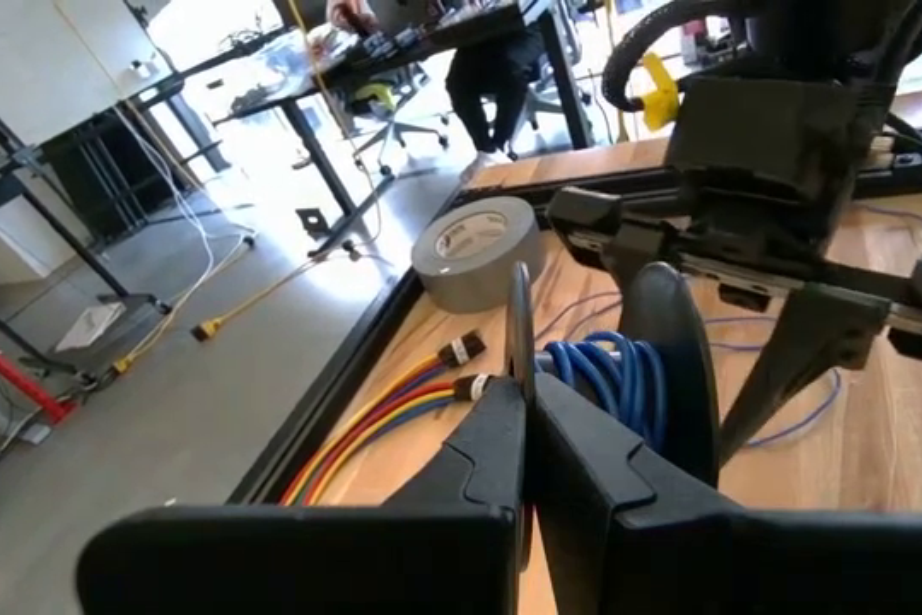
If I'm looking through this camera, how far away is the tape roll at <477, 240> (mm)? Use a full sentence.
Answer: The camera sees the tape roll at <477, 240> at a depth of 583 mm.
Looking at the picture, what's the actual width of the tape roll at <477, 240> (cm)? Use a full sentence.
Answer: For the tape roll at <477, 240>, the width is 12.6 cm.
